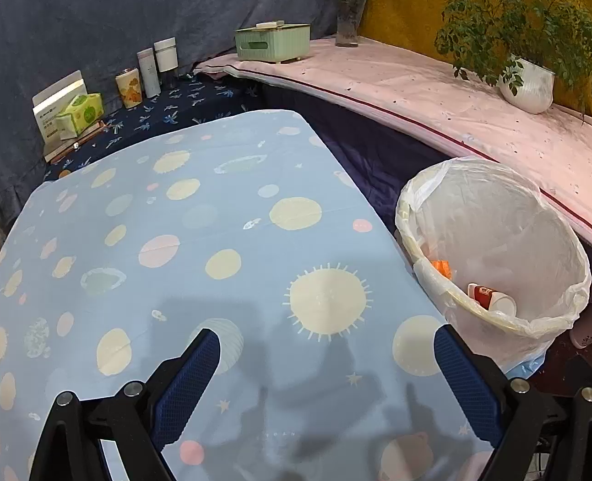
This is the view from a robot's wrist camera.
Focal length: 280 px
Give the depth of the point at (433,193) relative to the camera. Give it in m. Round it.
The point at (433,193) sits 0.32 metres from the camera.
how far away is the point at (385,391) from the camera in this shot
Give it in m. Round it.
In this image, the depth of the point at (385,391) is roughly 0.17 metres.
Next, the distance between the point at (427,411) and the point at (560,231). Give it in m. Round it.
The 3D distance between the point at (427,411) and the point at (560,231) comes to 0.29 metres.
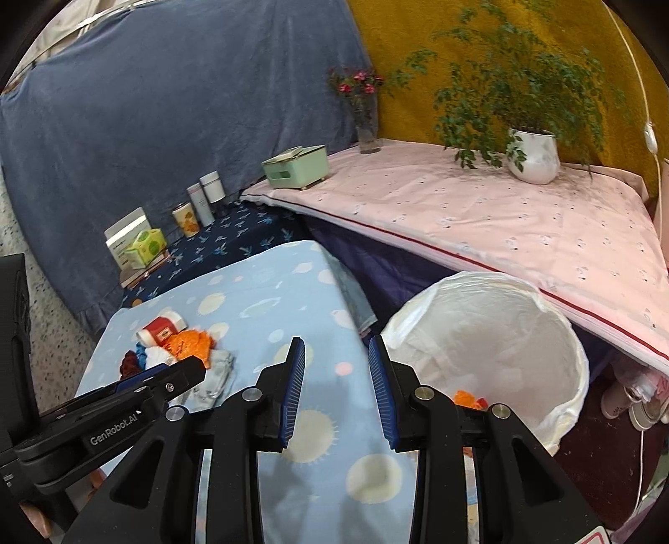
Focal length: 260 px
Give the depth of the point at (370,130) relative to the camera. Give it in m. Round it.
The point at (370,130) sits 1.02 metres from the camera.
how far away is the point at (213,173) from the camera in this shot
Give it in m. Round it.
In this image, the depth of the point at (213,173) is roughly 0.94 metres.
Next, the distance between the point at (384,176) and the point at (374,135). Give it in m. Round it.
The 3D distance between the point at (384,176) and the point at (374,135) comes to 0.47 metres.
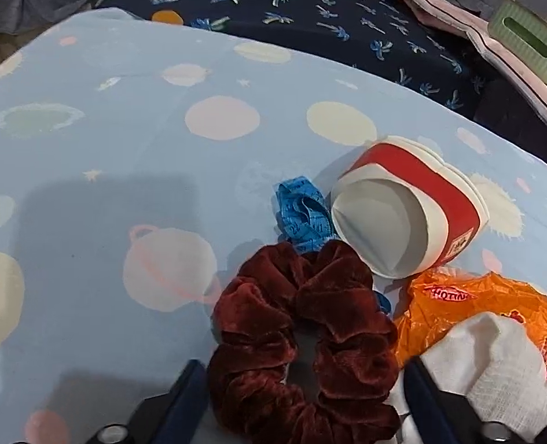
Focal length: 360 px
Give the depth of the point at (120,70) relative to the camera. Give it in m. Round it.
The point at (120,70) sits 0.24 metres from the camera.
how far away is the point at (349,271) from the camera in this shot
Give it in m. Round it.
In this image, the depth of the point at (349,271) is roughly 0.12 metres.
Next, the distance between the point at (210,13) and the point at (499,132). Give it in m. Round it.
The 3D distance between the point at (210,13) and the point at (499,132) comes to 0.62 metres.
